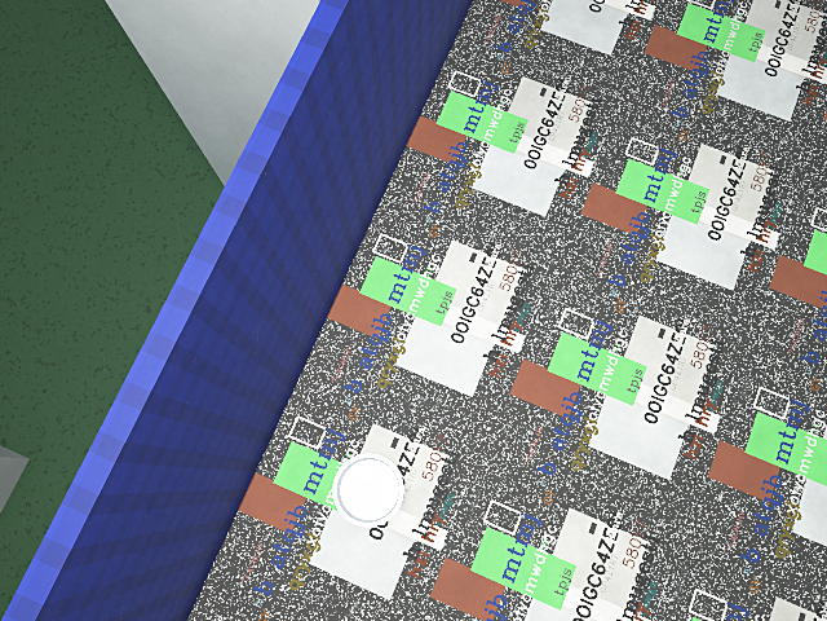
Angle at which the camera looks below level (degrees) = 77
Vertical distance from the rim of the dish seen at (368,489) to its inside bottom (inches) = 1.0
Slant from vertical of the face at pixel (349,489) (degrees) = 90
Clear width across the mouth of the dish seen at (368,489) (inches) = 2.9
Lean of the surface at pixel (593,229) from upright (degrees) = 90
